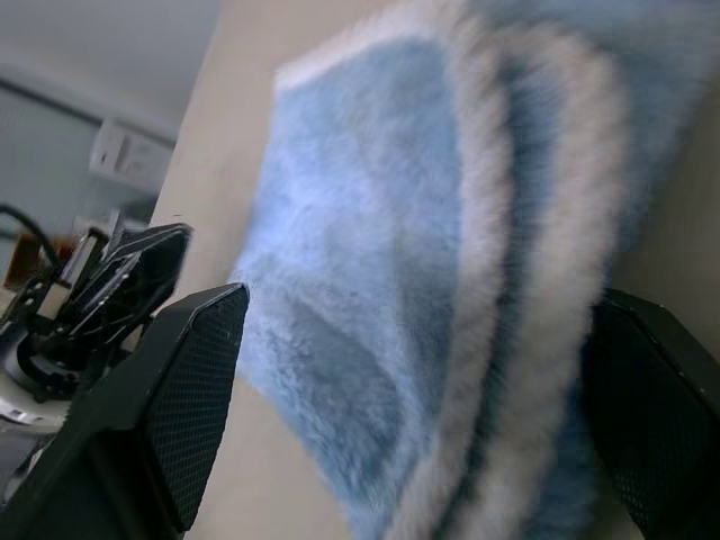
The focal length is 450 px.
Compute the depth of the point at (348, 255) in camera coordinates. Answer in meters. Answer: Approximately 0.126 m
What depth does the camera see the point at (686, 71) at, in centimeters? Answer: Approximately 7.4 cm
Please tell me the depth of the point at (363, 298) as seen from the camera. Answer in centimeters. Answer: Approximately 11.6 cm
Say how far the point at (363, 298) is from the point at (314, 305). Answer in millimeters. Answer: Approximately 26 mm
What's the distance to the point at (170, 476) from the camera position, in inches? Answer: Approximately 2.4 in
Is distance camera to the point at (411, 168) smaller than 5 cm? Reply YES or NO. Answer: NO
